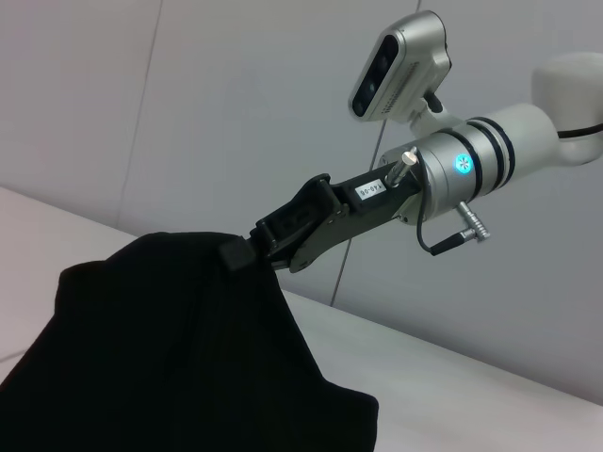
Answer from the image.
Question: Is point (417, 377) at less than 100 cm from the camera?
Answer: yes

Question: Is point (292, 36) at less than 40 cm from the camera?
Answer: no

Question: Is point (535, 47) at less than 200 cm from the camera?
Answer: yes

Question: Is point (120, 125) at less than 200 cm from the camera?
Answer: yes

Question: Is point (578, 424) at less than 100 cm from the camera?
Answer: yes

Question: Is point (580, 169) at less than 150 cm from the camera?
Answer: yes

